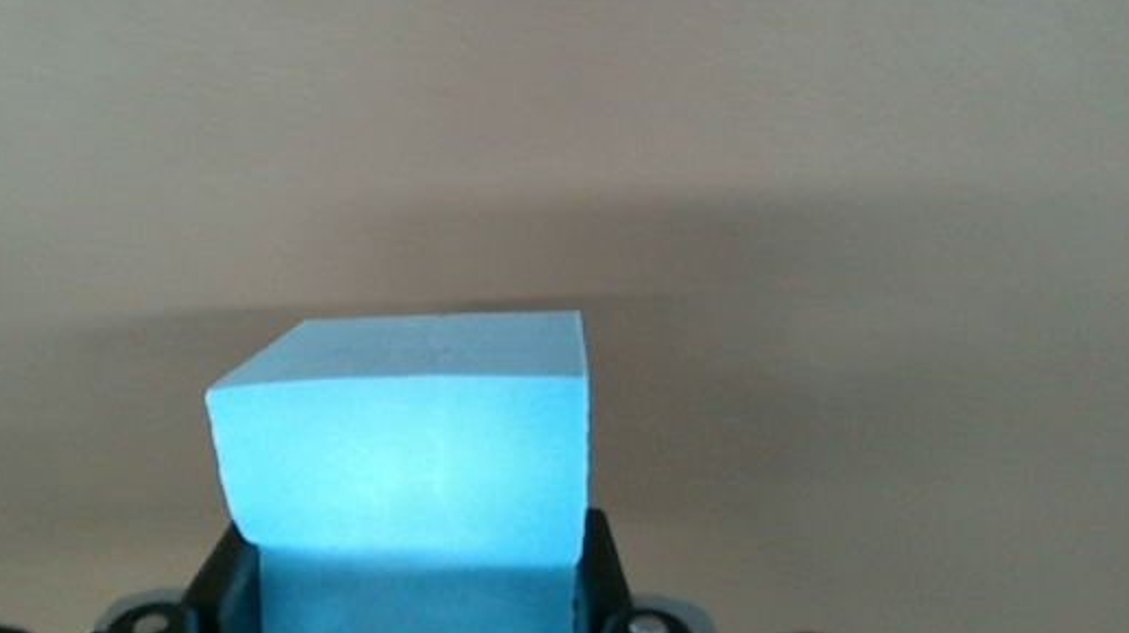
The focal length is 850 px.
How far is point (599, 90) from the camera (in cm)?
25.4
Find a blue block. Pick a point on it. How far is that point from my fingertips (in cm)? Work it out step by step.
Where the fingertips would meet: at (428, 551), depth ≈ 16.4 cm
Blue block: at (402, 457), depth ≈ 13.3 cm
Ahead = object depth - fingertip depth = 13.3 - 16.4 = -3.1 cm
Right of the fingertips ≈ -0.2 cm
Down from the fingertips ≈ -2.6 cm
Straight-line distance = √(ahead² + right² + down²) = √((-3.1)² + (-0.2)² + (-2.6)²) = 4.1 cm
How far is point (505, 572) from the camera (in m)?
0.137
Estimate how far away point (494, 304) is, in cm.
26.1
